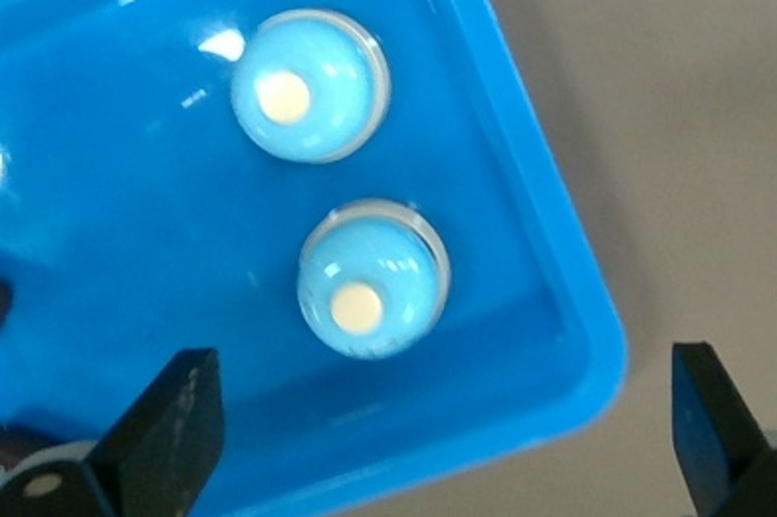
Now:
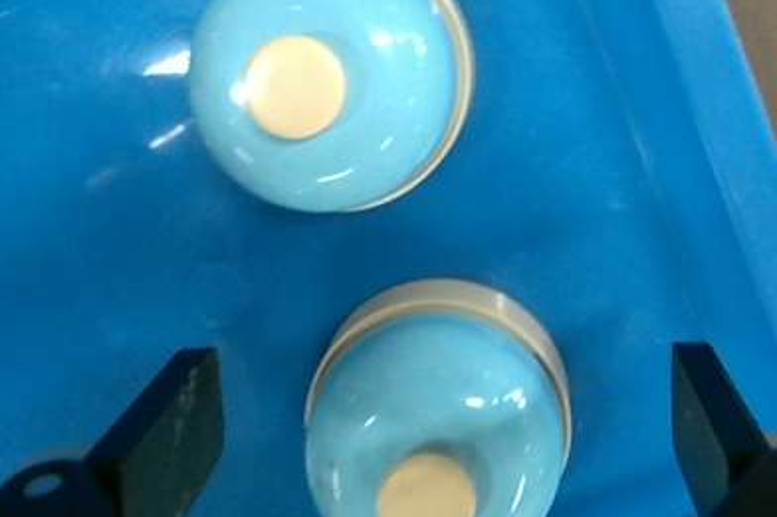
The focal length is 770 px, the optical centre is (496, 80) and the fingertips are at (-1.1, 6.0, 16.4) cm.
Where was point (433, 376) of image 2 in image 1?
[362, 246]
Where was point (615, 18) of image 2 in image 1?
[462, 51]
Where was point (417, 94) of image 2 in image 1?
[350, 98]
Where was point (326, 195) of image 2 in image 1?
[306, 152]
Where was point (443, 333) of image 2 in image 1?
[369, 227]
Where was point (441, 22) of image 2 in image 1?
[364, 58]
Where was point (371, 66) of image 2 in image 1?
[324, 85]
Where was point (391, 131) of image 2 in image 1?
[337, 118]
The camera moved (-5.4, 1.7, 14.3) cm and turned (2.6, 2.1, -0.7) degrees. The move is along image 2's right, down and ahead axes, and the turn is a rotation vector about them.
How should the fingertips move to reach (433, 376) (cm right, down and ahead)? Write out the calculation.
Match in image 1: (362, 246)
Lens distortion: small
Without the rotation = (362, 246) rotated by (-2.6, -2.1, 0.7) degrees = (329, 282)
Shift in x = 329 - 433 = -104 px
Pixels from centre = 329 - 496 = -167 px
Depth = (focal length * move right - pixels from centre * move ahead) / shift = (770 * (-5.4) - (-167) * 14.3) / (-104) = (-4158 - (-2388.1)) / (-104) = -1769.9 / (-104) = 17.0 cm
Right of the camera = (x - centre x) * depth / focal length = (433 - 496) * 17.0 / 770 = -1.4 cm
Down from the camera = (y - centre y) * depth / focal length = (376 - 80) * 17.0 / 770 = 6.5 cm
From the fingertips = (right, down, depth) - fingertips = (-1.4, 6.5, 17.0) - (-1.1, 6.0, 16.4) = (-0.3, 0.5, 0.6) cm
Would the fingertips close on that exact spot? maybe
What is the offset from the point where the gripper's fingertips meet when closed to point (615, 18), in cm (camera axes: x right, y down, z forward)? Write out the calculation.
Match in image 1: (462, 51)
Lens distortion: small
Without the rotation = (462, 51) rotated by (-2.6, -2.1, 0.7) degrees = (434, 85)
Shift in x = 434 - 615 = -181 px
Pixels from centre = 434 - 496 = -62 px
Depth = (focal length * move right - pixels from centre * move ahead) / shift = (770 * (-5.4) - (-62) * 14.3) / (-181) = (-4158 - (-886.6)) / (-181) = -3271.4 / (-181) = 18.1 cm
Right of the camera = (x - centre x) * depth / focal length = (615 - 496) * 18.1 / 770 = 2.8 cm
Down from the camera = (y - centre y) * depth / focal length = (18 - 80) * 18.1 / 770 = -1.5 cm
From the fingertips = (right, down, depth) - fingertips = (2.8, -1.5, 18.1) - (-1.1, 6.0, 16.4) = (3.9, -7.5, 1.7) cm
Would the fingertips close on that exact spot? no
